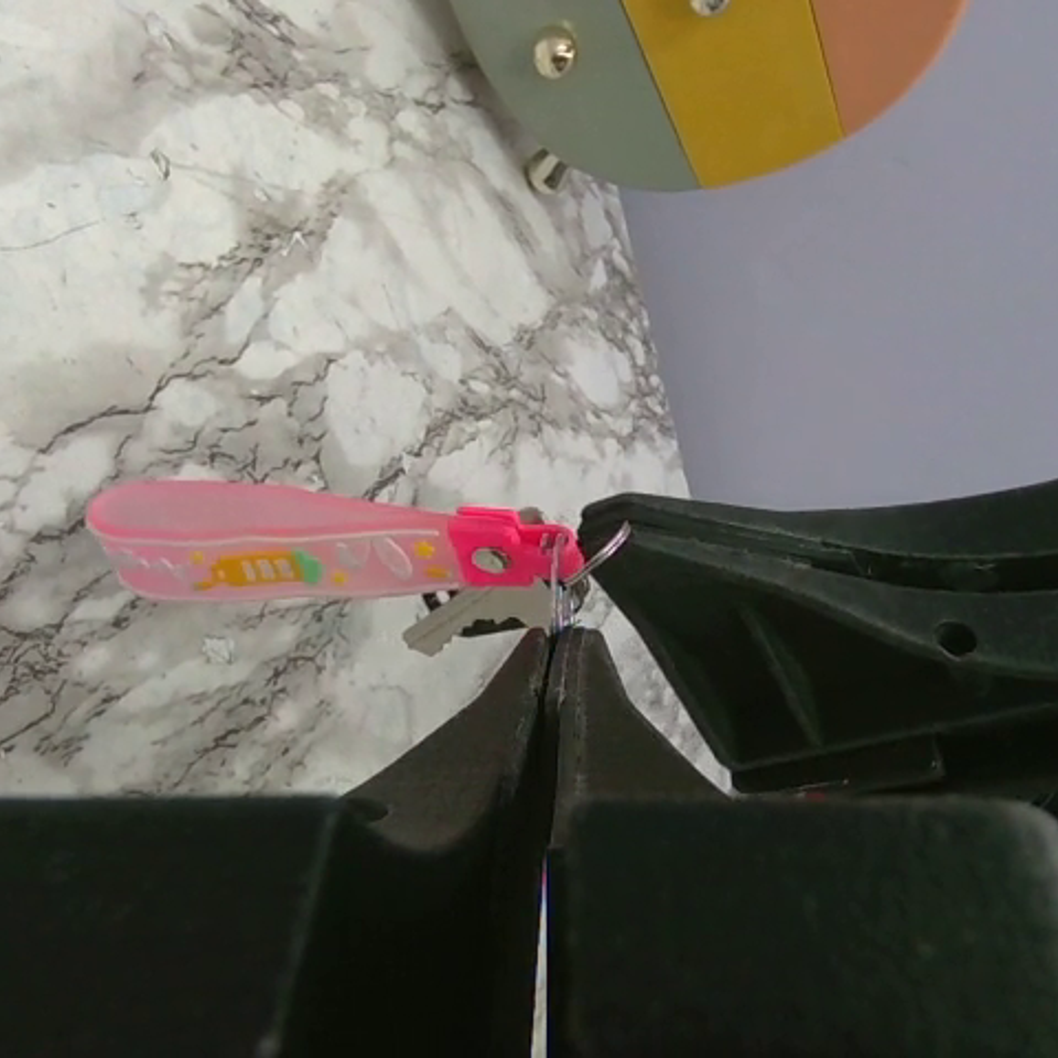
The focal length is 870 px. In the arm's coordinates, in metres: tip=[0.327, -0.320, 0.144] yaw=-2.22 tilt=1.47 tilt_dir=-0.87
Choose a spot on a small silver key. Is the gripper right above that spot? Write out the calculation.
Small silver key: at (505, 605)
Where the gripper would land: (60, 729)
Gap right in the picture ≈ 0.010 m
Gap up in the picture ≈ 0.015 m
Picture right, in the arm's axes = (cos(yaw), sin(yaw)) = (cos(-2.22), sin(-2.22)) = (-0.605, -0.797)
Picture up, in the arm's axes = (-sin(yaw), cos(yaw)) = (0.797, -0.605)
Move = gap right * picture right + gap up * picture up = 0.010 * (-0.605, -0.797) + 0.015 * (0.797, -0.605) = (0.006, -0.017) m
Goal = tip + move = (0.327, -0.320) + (0.006, -0.017) = (0.333, -0.337) m
Distance to move = sqrt(0.006^2 + (-0.017)^2) = 0.018 m
Lined up (within 0.02 m)? 0.018 < 0.02, so yes
